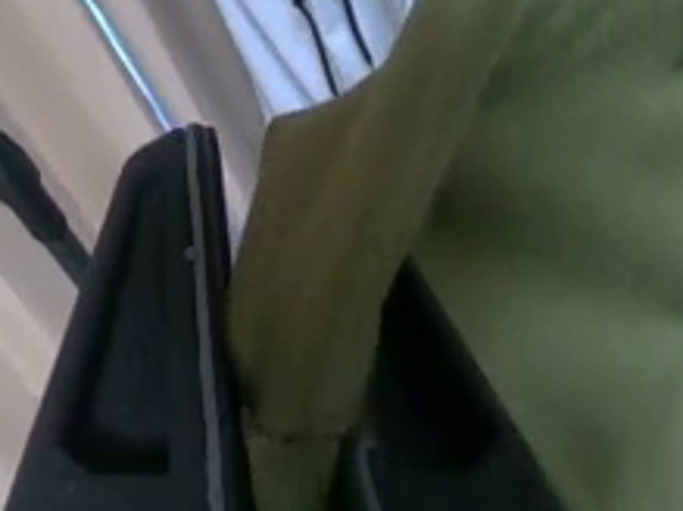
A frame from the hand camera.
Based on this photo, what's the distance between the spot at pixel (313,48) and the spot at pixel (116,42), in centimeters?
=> 20.8 centimeters
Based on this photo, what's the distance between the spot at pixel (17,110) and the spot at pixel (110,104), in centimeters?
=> 11.3 centimeters
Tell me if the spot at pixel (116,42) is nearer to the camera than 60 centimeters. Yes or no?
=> no
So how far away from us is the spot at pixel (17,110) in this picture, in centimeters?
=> 96.7 centimeters, roughly.
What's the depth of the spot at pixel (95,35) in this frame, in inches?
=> I'd say 34.3 inches.
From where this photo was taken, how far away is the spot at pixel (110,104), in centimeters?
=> Somewhere near 92.5 centimeters.
